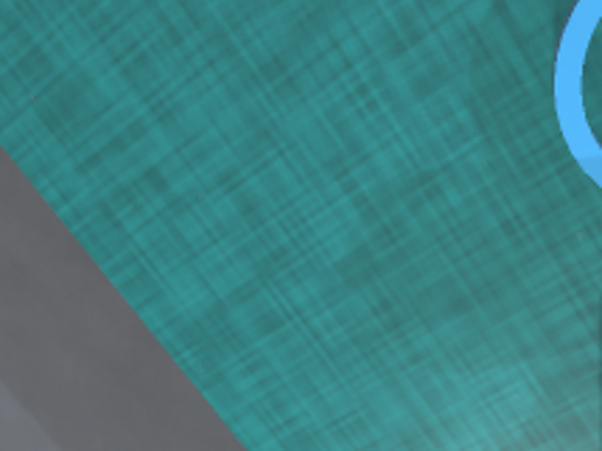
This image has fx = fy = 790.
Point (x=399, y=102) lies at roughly 30.4 cm from the camera.
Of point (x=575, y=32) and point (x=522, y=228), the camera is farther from point (x=522, y=228).
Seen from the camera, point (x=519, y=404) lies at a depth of 32.2 cm.
